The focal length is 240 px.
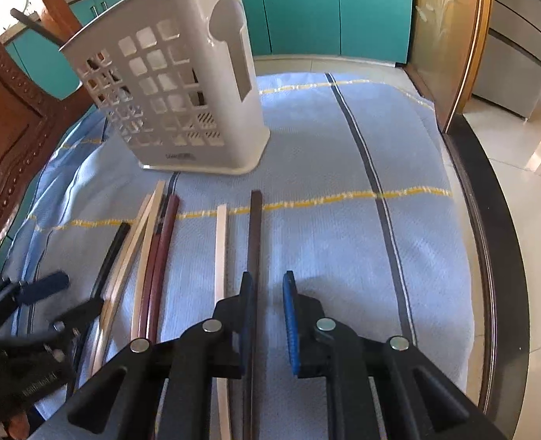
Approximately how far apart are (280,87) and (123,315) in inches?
10.72

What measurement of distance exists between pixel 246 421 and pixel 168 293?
3.77 inches

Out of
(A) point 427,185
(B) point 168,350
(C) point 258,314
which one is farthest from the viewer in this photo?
(A) point 427,185

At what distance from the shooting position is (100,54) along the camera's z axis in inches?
4.24

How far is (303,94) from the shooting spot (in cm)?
23.5

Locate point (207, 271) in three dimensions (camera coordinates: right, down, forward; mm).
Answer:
(-41, 33, 150)

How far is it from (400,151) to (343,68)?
4.263 feet

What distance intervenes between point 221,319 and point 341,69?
1433 millimetres

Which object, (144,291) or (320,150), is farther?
(320,150)

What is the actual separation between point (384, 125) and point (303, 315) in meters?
0.187

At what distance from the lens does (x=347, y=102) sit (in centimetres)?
21.6

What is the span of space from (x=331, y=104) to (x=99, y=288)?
0.271 meters

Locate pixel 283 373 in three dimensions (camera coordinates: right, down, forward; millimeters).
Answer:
(7, 81, 109)

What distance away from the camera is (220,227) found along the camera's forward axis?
0.537ft

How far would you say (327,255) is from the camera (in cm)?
14.1

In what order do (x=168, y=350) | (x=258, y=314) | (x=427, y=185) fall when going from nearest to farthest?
1. (x=168, y=350)
2. (x=258, y=314)
3. (x=427, y=185)

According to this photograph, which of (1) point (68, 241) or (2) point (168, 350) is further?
(1) point (68, 241)

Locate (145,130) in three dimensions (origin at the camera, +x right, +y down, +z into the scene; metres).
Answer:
(-0.105, -0.075, 0.172)

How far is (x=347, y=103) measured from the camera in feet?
0.706

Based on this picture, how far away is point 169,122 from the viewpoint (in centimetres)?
15.8

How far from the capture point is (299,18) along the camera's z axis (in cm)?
100.1

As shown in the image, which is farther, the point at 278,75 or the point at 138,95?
the point at 278,75

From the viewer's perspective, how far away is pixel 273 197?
0.565 feet
